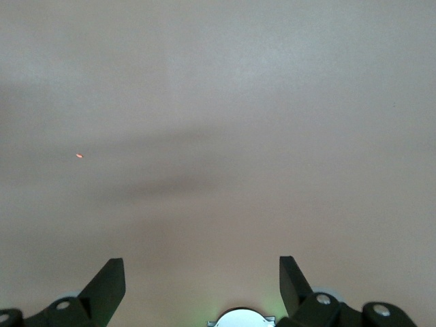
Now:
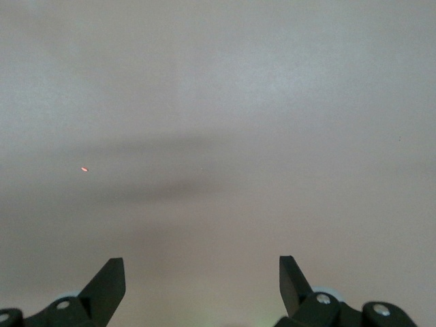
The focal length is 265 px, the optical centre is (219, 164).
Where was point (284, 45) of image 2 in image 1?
[273, 15]
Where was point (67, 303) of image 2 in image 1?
on the gripper
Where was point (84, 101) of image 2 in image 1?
[73, 86]
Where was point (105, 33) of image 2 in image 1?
[89, 13]
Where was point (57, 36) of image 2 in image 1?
[39, 19]
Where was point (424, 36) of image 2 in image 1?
out of view
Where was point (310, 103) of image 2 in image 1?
[303, 74]
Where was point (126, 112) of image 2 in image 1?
[116, 94]
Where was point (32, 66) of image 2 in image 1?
[16, 52]
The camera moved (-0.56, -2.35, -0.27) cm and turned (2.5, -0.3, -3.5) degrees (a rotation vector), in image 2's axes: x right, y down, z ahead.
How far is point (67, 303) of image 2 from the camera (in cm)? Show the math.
In image 1: it moves with the camera, so can't triangulate
Depth by eye ≈ 10.4 cm
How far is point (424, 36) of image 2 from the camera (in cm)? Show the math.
In image 1: out of view, so can't triangulate
Depth by eye ≈ 50.8 cm
